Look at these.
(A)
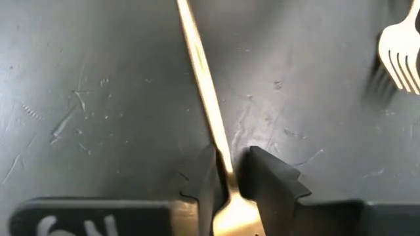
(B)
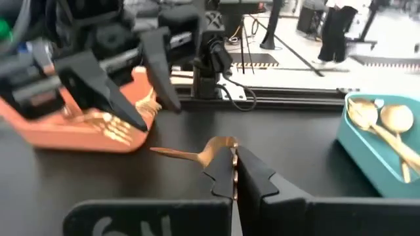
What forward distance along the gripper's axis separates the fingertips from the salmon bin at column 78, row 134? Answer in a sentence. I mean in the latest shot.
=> Only counting the approach direction, the salmon bin at column 78, row 134 is forward of the fingertip plane by 6.8 inches.
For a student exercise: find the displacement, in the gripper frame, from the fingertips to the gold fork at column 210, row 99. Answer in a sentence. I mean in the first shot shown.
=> For the tool tip to get to the gold fork at column 210, row 99, move it 0.5 inches left, 1.2 inches up and 0.0 inches back.
